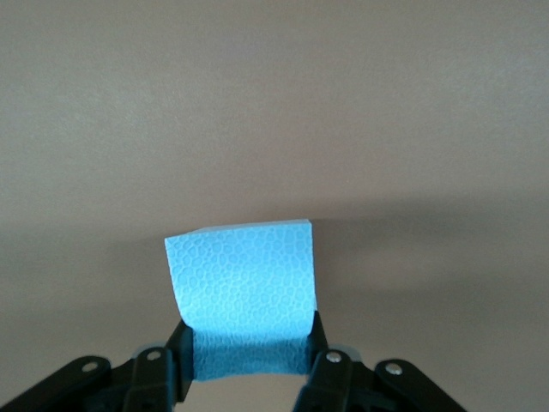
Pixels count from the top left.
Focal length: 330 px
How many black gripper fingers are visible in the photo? Two
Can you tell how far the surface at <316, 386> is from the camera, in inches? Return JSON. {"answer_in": 3.8}
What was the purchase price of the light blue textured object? The price of the object cannot be determined from the photo.
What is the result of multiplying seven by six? Forty-two
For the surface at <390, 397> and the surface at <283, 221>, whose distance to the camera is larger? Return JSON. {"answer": "surface at <283, 221>"}
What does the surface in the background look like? A plain, greyish-beige surface
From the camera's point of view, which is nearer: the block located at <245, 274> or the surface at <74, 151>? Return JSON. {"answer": "block located at <245, 274>"}
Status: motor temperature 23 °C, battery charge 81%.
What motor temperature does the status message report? 23 °C
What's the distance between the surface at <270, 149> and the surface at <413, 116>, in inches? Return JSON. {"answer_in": 3.5}
